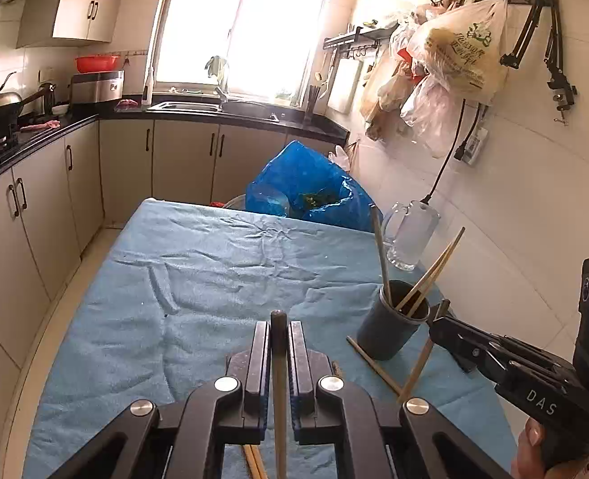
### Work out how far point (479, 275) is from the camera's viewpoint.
Approximately 59 cm.

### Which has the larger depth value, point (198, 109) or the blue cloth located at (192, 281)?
Point (198, 109).

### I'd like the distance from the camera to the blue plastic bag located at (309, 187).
Approximately 93 cm.

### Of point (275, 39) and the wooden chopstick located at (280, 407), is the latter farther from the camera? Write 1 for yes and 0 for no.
0

